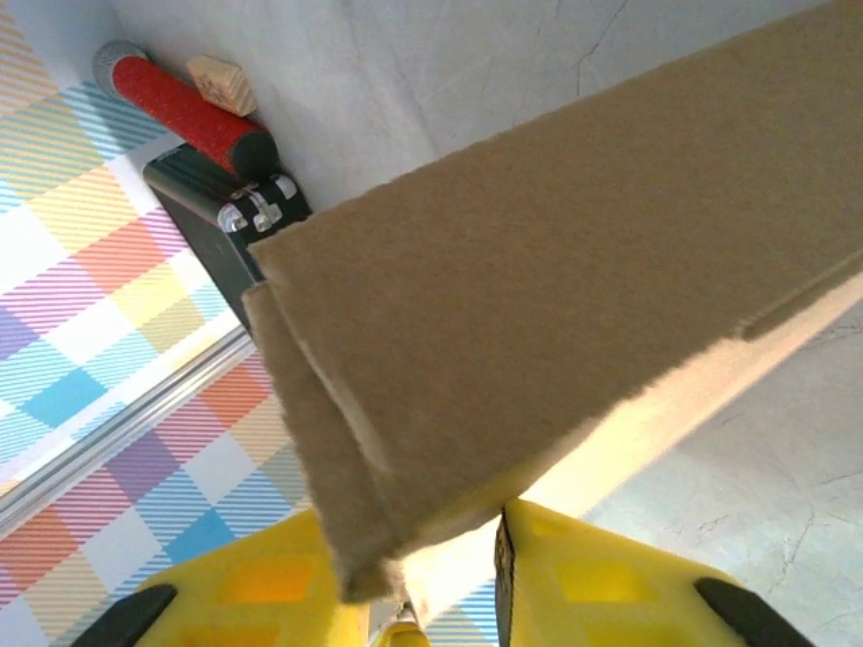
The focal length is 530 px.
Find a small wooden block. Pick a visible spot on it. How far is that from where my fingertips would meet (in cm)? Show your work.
Where the fingertips would meet: at (433, 525), depth ≈ 9.3 cm
Small wooden block: at (220, 80), depth ≈ 35.4 cm
Forward = object depth − fingertip depth = 35.4 − 9.3 = 26.1 cm
Right of the fingertips ≈ -14.0 cm
Down from the fingertips ≈ -20.0 cm
Straight-line distance = √(forward² + right² + down²) = √(26.1² + (-14.0)² + (-20.0)²) = 35.7 cm
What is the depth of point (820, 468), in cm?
19.8
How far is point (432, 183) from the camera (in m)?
0.096
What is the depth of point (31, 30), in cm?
44.3
